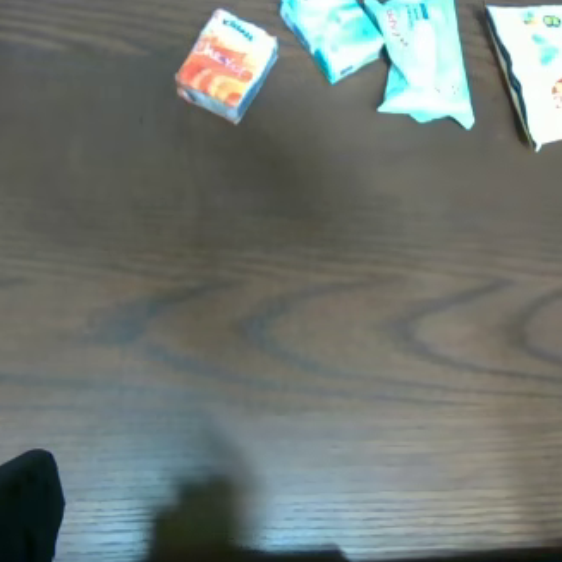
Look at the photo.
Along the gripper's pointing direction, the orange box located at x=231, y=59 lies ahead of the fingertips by 0.377 m.
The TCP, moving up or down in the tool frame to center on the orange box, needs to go 0.041 m up.
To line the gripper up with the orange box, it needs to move 0.071 m left.
